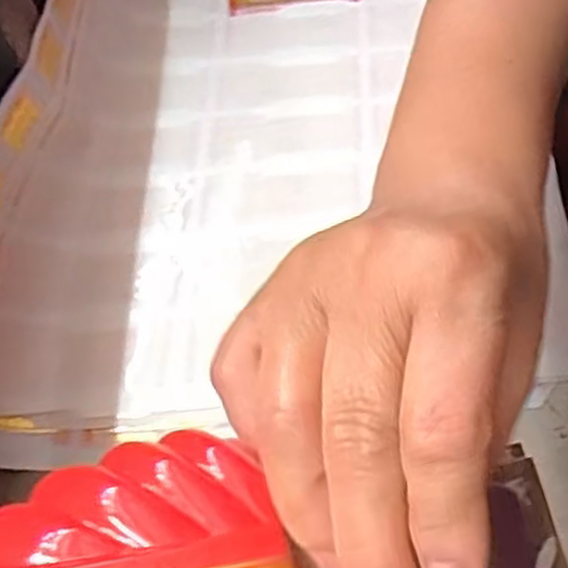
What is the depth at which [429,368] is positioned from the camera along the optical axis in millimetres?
180

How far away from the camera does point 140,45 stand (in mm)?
536

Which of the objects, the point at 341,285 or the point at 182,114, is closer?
the point at 341,285

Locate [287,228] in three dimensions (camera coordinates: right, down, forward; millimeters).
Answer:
(3, -32, 438)

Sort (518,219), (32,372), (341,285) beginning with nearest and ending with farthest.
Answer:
1. (341,285)
2. (518,219)
3. (32,372)

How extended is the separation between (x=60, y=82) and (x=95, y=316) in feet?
0.478

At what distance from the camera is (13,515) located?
249 mm

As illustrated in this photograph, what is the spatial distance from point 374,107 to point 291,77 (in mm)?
69

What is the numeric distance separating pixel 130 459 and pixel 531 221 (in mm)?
148

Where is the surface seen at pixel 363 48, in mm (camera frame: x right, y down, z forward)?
(54, -163, 517)

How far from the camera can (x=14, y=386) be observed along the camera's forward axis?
1.360ft

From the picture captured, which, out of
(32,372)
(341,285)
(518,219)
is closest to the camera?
(341,285)

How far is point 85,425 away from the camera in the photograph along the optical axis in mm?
410

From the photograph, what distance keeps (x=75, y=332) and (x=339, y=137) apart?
7.34 inches

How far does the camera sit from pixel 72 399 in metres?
0.417

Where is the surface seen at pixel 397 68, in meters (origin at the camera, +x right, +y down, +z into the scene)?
(0.074, -0.142, 0.490)

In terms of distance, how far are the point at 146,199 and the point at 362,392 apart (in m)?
0.319

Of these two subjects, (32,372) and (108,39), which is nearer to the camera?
(32,372)

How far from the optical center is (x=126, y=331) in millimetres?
431

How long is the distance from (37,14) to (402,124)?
0.264 m

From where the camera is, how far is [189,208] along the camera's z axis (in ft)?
1.538

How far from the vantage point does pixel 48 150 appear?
1.555 ft

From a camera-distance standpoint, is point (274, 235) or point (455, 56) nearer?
point (455, 56)
